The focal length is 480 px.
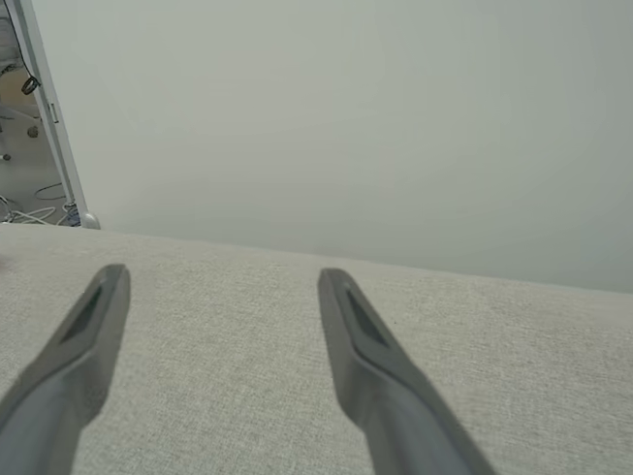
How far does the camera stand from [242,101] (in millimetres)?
647

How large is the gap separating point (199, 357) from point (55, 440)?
256 mm

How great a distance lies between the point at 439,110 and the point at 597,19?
0.156 metres

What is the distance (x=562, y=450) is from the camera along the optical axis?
26.3cm

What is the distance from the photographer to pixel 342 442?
0.258 meters

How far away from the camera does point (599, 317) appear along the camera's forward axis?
380 millimetres

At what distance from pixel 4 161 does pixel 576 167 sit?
7.932 feet

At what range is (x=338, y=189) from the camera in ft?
2.162

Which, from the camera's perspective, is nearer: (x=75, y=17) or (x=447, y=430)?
(x=447, y=430)

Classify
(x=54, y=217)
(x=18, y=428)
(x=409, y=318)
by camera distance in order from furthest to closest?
(x=54, y=217) → (x=409, y=318) → (x=18, y=428)

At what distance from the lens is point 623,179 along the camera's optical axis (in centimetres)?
55.3

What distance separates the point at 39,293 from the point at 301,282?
233mm

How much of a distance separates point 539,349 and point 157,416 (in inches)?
9.55

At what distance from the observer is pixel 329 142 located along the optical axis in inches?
24.97

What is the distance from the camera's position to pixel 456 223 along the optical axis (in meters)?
0.630

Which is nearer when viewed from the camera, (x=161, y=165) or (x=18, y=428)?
(x=18, y=428)

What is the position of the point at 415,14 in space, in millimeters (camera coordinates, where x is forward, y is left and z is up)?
(536, -103, 237)

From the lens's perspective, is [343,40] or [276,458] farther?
[343,40]

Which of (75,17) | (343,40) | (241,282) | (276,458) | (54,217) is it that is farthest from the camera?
(54,217)

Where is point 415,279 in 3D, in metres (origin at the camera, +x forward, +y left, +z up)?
(0.421, -0.079, -0.035)

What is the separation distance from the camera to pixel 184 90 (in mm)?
666

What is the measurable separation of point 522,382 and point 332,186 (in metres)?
0.397

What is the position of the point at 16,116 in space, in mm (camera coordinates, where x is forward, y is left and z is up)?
(2352, 1641, 678)
